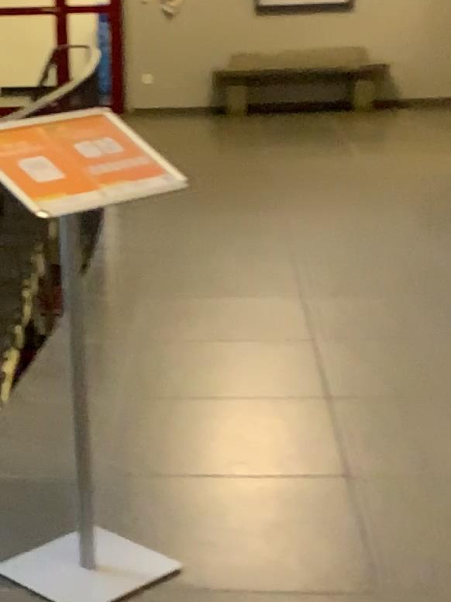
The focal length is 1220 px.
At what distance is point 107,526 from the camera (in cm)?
315

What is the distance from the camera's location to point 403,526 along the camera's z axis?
3.16 m

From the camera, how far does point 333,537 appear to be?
3.09m

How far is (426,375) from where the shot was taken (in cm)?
430

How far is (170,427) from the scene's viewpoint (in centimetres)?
382

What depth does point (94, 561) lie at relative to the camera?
2957 millimetres
